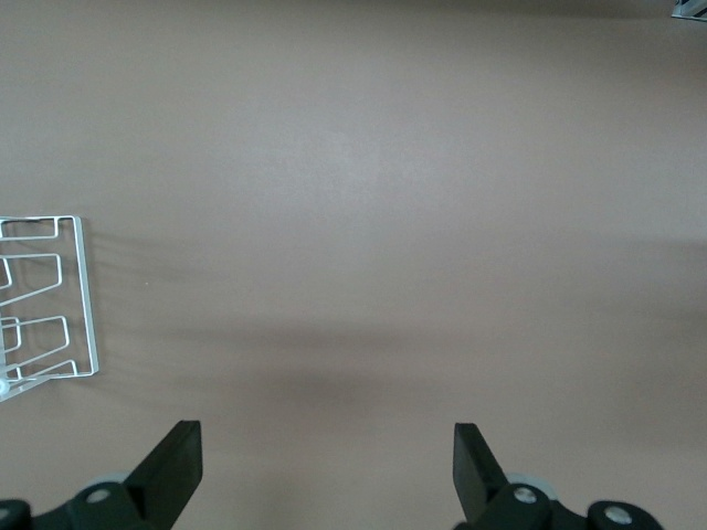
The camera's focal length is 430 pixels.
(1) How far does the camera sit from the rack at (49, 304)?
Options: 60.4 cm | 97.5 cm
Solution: 60.4 cm
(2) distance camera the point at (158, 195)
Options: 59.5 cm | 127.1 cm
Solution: 59.5 cm
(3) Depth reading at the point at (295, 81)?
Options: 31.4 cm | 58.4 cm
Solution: 58.4 cm
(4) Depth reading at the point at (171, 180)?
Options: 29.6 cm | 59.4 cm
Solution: 59.4 cm
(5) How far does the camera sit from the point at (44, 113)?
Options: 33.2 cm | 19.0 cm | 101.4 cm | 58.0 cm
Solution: 58.0 cm
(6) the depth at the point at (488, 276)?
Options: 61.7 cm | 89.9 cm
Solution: 61.7 cm
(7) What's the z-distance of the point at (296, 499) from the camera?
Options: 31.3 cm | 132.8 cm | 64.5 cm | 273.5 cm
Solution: 64.5 cm
